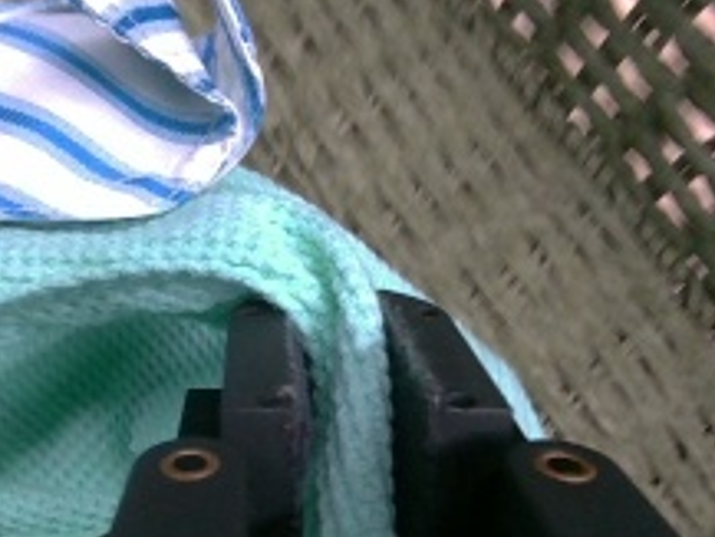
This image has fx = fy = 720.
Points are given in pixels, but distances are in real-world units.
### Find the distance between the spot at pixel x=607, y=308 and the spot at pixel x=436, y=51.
2.7 in

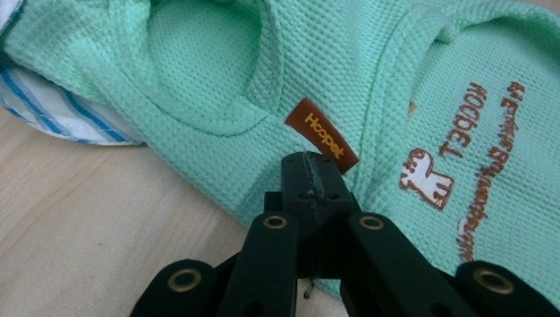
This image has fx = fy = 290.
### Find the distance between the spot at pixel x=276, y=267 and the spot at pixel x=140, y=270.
2.8 in

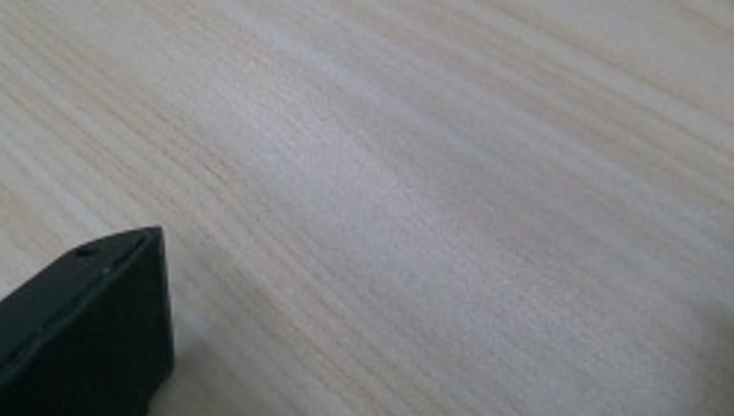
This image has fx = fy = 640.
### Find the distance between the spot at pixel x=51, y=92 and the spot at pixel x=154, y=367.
2.6 in

